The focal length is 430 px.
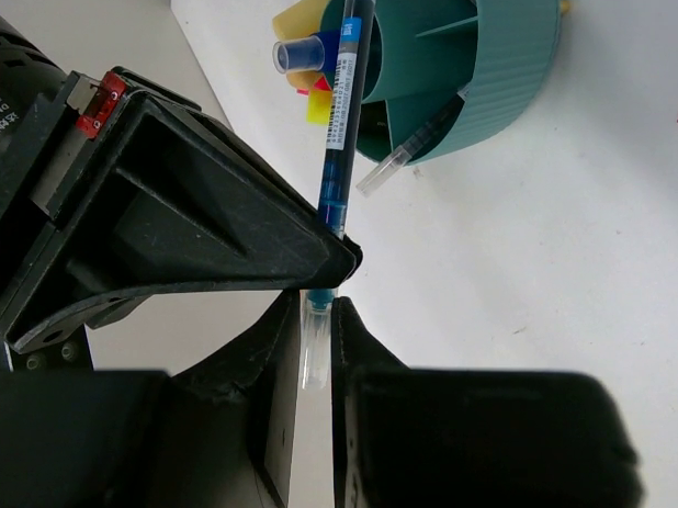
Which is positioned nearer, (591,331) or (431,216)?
(591,331)

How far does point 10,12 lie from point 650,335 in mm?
879

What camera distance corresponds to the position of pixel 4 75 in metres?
0.144

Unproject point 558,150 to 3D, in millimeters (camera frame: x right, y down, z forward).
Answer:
(149, -70, 291)

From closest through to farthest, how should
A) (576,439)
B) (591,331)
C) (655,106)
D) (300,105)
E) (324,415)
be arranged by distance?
(576,439) < (655,106) < (591,331) < (300,105) < (324,415)

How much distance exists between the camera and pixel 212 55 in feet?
2.239

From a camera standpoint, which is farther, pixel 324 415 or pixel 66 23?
pixel 66 23

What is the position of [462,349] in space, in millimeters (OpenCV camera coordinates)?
(124, 96, 432)

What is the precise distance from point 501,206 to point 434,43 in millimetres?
148

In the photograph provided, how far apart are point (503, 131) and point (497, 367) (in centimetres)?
21.4

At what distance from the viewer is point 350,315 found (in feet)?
0.401

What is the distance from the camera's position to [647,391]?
294mm

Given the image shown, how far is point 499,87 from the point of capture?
231 mm

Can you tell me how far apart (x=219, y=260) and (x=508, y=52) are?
18.5cm

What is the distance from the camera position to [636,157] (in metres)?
0.255

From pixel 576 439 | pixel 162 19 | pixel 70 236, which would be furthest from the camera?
pixel 162 19

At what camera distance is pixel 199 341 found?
22.30 inches

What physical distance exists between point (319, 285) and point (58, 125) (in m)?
0.089

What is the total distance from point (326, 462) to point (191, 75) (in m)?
0.648

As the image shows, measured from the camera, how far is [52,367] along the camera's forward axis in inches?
7.62

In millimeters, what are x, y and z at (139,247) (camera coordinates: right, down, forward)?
(-66, -2, 141)

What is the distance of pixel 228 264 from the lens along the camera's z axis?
0.451 ft
